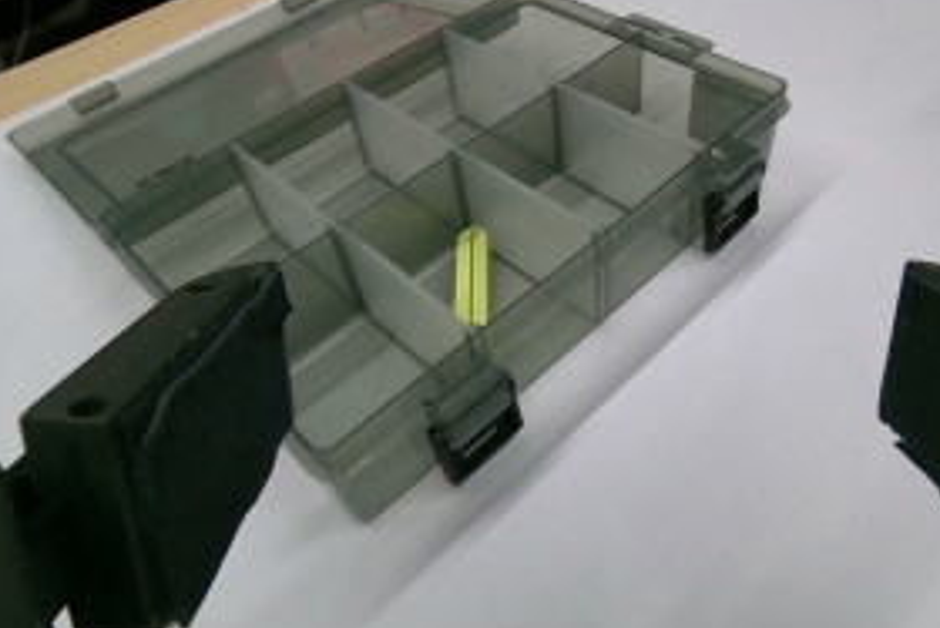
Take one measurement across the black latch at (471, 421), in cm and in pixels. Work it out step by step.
Actual span ≈ 2.7 cm
Opposite edges: (435, 452), (515, 385)
Apparent span = √((515 − 435)² + (452 − 385)²) = 104 px
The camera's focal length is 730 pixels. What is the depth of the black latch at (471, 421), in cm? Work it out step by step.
Depth = focal length × actual span ÷ apparent span = 730 × 2.7 ÷ 104 = 19.0 cm
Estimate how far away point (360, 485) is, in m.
0.18
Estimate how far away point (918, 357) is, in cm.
9.2
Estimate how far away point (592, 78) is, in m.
0.27
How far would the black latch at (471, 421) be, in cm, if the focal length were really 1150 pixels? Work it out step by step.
Depth = focal length × actual span ÷ apparent span = 1150 × 2.7 ÷ 104 = 29.9 cm
